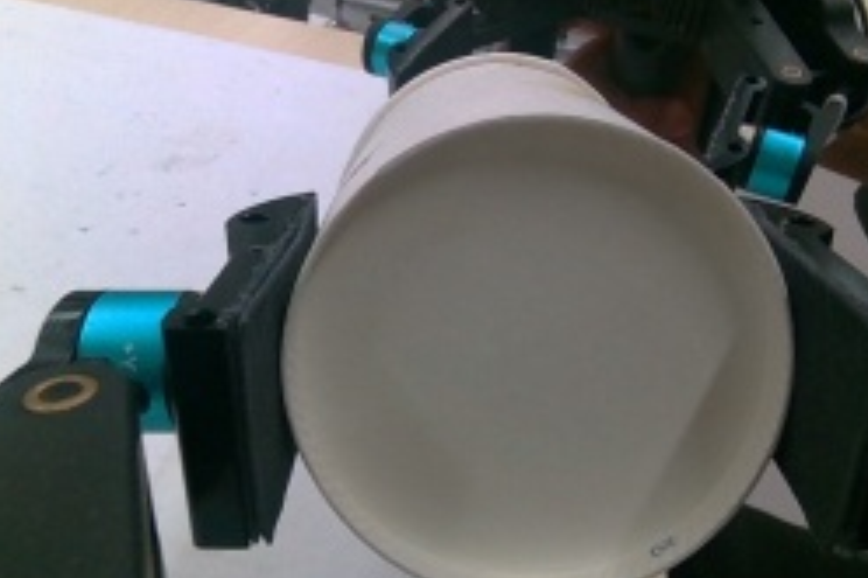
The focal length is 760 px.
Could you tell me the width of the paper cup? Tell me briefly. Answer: About 2.2 in, judging by the image.
